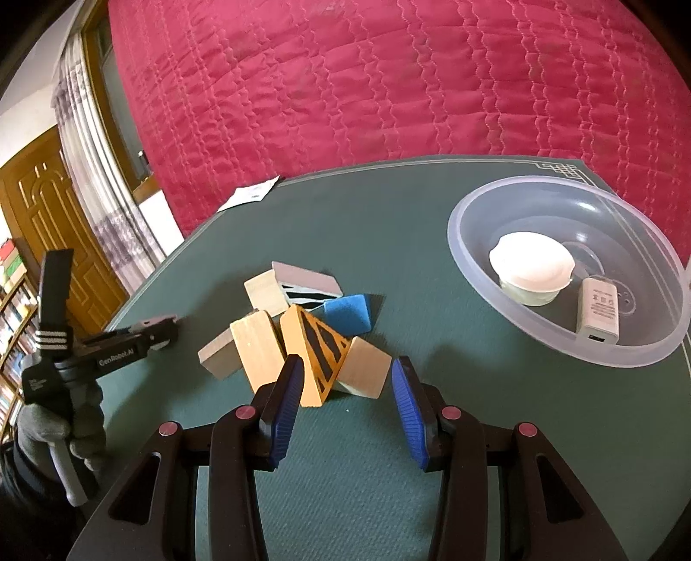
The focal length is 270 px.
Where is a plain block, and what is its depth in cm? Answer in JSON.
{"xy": [365, 373], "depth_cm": 14.7}
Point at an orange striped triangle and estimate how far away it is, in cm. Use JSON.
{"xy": [317, 358], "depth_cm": 14.0}
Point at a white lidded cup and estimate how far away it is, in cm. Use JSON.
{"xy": [531, 266], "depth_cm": 14.8}
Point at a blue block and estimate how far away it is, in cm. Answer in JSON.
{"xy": [347, 312], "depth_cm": 18.3}
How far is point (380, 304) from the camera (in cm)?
19.8
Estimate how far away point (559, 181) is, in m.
0.195
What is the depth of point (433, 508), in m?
0.088
